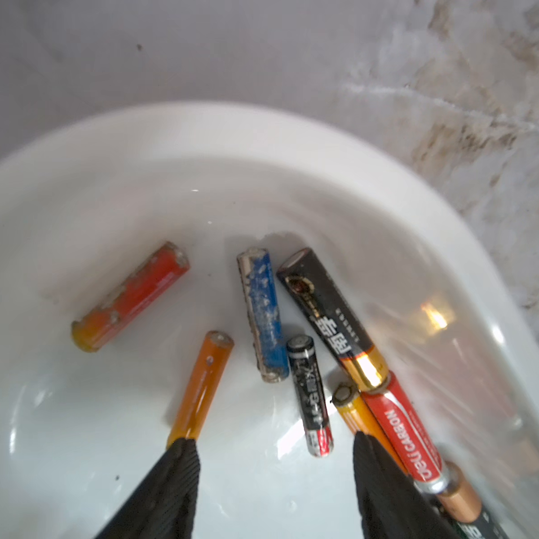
The gap from the gripper tips to the blue battery at 253,261 is around 0.057 m.
The gap from the gripper tips to the red battery at 388,403 is around 0.042 m.
The gap from the gripper tips to the orange battery at 161,270 is around 0.065 m.
